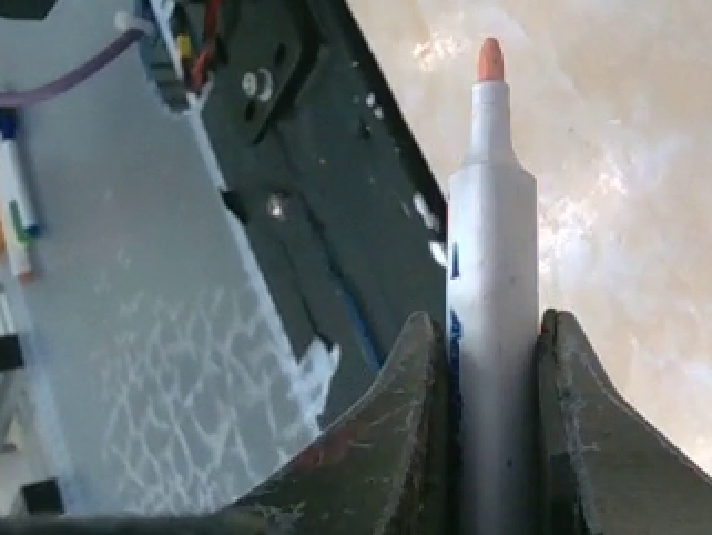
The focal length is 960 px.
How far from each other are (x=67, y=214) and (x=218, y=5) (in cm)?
27.2

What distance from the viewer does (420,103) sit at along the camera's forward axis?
0.32m

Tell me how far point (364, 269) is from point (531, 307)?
240 millimetres

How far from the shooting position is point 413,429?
0.318 feet

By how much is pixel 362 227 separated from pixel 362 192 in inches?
0.52

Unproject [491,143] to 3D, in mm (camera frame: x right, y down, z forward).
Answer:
(19, -17, 132)

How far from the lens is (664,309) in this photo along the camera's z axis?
0.799 feet

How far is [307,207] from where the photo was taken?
390 mm

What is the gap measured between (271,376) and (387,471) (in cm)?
35.1

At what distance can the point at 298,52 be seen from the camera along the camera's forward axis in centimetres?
36.8

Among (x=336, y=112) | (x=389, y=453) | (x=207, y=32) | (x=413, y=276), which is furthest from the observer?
(x=207, y=32)

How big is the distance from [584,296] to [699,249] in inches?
1.79

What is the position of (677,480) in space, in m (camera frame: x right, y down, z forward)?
(0.028, 0.019, 0.082)

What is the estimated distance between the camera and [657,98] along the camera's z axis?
235mm

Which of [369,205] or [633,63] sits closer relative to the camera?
[633,63]

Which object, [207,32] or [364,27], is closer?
[364,27]

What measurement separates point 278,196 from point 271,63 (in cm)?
5.4

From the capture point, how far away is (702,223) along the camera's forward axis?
0.751ft

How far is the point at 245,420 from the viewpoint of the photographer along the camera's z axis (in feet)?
1.52

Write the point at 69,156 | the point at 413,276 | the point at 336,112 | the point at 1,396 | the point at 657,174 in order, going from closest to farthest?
the point at 657,174 → the point at 413,276 → the point at 336,112 → the point at 69,156 → the point at 1,396

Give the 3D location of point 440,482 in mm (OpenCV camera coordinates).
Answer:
(8, 19, 84)

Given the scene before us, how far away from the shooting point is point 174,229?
0.51m

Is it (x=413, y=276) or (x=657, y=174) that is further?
(x=413, y=276)
